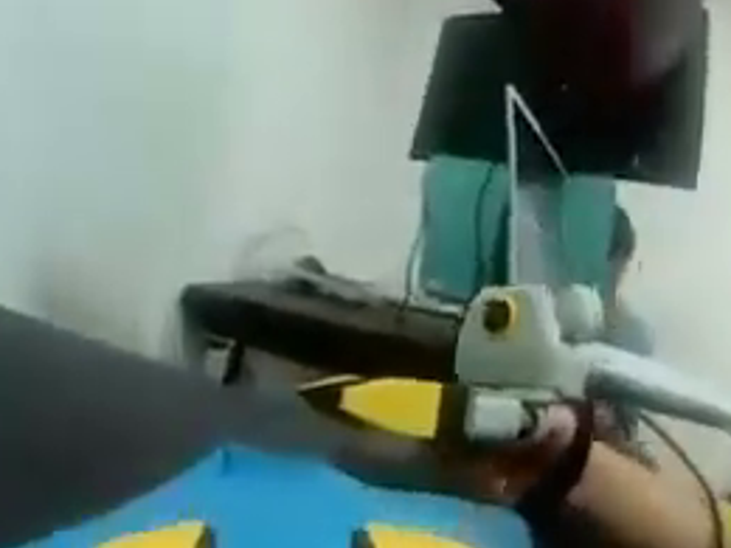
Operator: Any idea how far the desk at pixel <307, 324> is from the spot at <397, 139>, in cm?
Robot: Approximately 131 centimeters.
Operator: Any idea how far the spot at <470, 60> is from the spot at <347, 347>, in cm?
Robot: Approximately 65 centimeters.
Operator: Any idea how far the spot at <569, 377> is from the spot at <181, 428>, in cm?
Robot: Approximately 26 centimeters.
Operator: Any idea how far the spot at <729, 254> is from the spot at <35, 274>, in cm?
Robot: Approximately 234 centimeters.
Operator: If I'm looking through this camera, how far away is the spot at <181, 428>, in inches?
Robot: Approximately 16 inches.
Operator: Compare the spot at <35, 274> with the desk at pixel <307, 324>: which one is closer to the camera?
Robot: The spot at <35, 274>.
